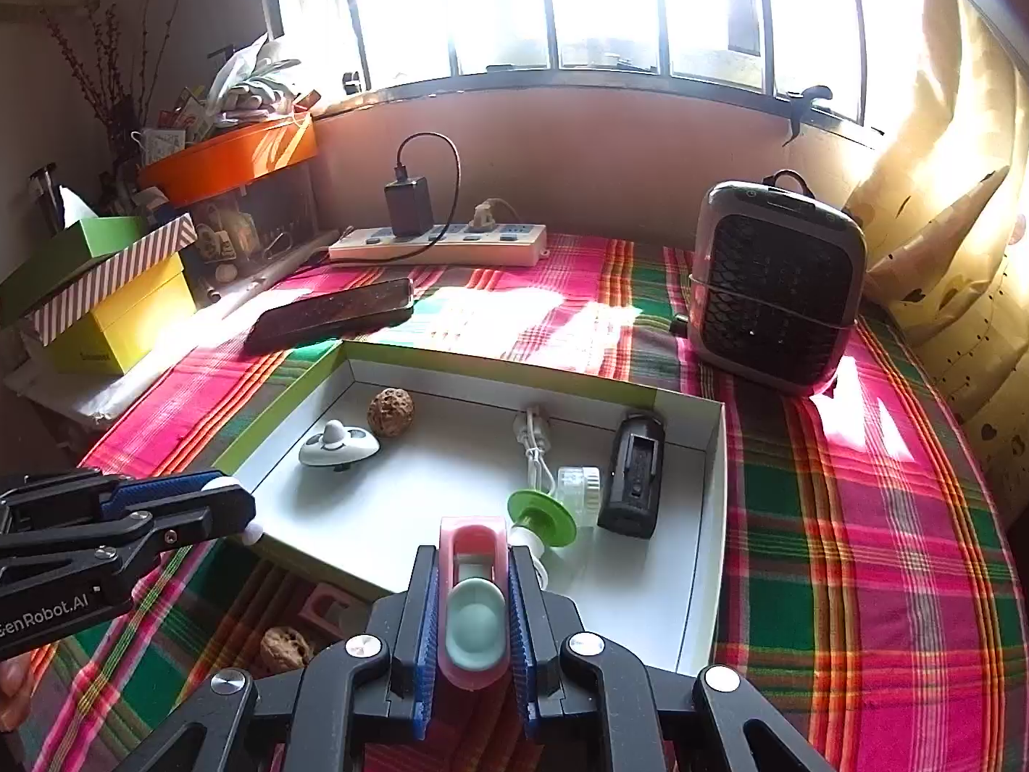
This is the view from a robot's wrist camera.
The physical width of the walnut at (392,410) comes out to 1.0 inches.
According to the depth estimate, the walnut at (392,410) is 9.8 inches from the camera.
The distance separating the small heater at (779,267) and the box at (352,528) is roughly 11.3 inches.
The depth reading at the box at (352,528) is 8.6 inches.
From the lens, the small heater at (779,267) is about 8.0 inches away.
